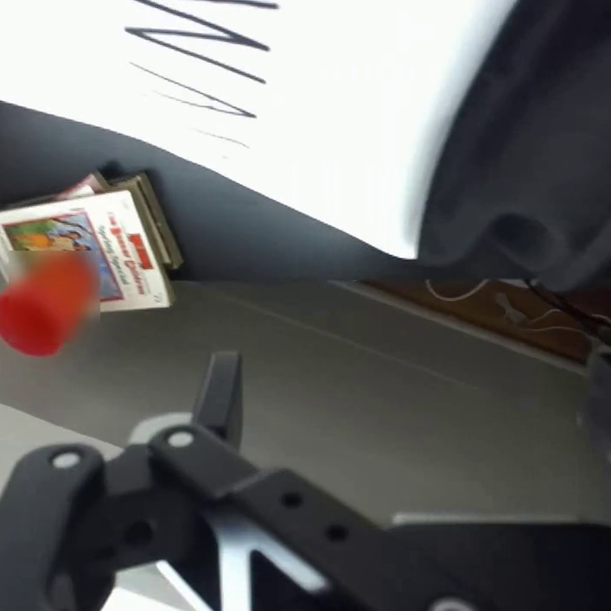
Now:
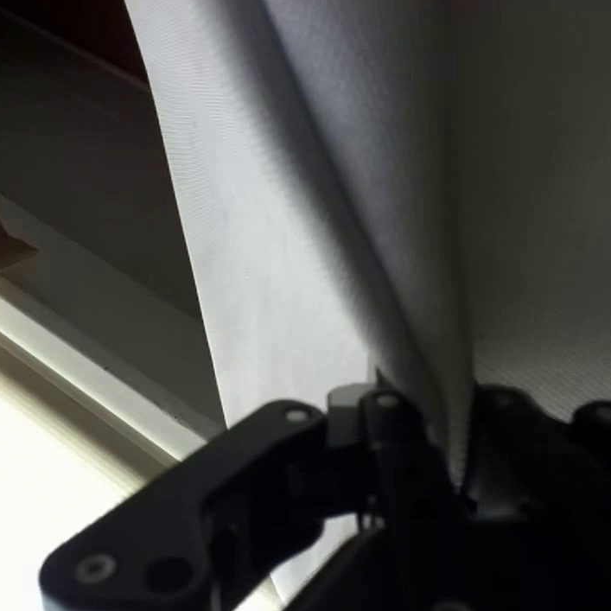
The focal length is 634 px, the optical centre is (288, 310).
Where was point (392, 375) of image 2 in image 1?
moved
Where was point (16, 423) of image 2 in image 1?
out of view
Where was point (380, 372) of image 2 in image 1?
moved
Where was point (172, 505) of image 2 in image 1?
on the gripper
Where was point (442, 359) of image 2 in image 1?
moved
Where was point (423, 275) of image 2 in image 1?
out of view
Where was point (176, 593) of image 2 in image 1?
on the gripper
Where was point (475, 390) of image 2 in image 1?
on the gripper
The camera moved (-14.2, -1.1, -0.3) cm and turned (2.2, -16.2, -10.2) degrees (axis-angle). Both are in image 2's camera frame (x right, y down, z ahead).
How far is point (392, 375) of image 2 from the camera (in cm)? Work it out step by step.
Match in image 1: it moved, so can't triangulate
Depth by eye: about 13.9 cm
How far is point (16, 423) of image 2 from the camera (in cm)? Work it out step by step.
Match in image 1: out of view, so can't triangulate
Depth by eye: about 62.0 cm
